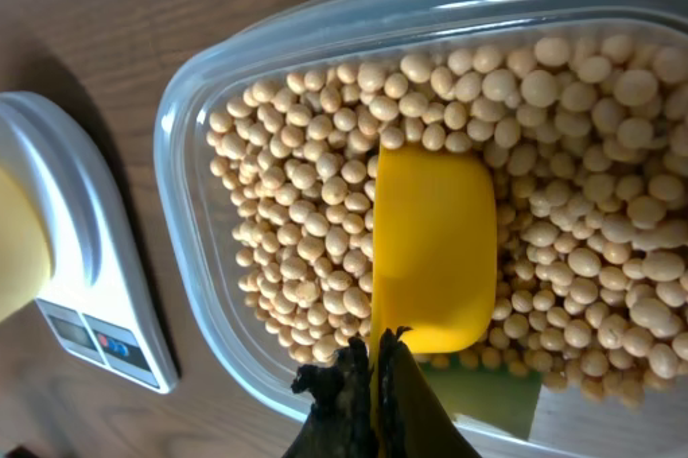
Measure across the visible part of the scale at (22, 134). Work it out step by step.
True span ≈ 22.5 cm
Edge pixels: (1, 93), (148, 389)
Apparent span = sqrt((148 - 1)^2 + (389 - 93)^2) = 330 px
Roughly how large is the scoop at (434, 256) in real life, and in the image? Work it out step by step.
True span ≈ 5.1 cm
Edge pixels: (432, 352), (437, 153)
Apparent span = sqrt((437 - 432)^2 + (352 - 153)^2) = 199 px
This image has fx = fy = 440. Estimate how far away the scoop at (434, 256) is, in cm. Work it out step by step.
Depth = focal length * true span / apparent span = 440 * 5.1 / 199 = 11.3 cm
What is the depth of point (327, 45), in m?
0.106
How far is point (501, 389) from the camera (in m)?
0.122
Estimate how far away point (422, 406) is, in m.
0.067
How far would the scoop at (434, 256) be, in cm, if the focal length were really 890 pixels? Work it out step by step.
Depth = focal length * true span / apparent span = 890 * 5.1 / 199 = 22.8 cm
